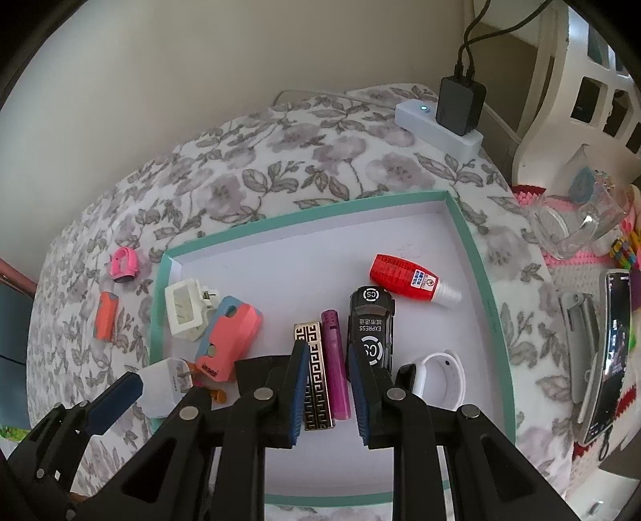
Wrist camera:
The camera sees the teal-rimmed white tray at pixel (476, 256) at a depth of 168 mm.
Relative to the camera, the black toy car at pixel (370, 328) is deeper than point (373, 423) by 94 mm.
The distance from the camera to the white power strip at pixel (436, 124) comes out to 231 mm.
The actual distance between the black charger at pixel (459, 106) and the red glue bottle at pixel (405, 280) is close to 207 mm.
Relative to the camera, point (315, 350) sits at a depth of 174 mm.
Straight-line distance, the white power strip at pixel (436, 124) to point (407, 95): 143 mm.
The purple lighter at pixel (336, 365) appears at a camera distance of 166 mm.
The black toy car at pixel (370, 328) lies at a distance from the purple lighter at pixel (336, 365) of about 35 mm.
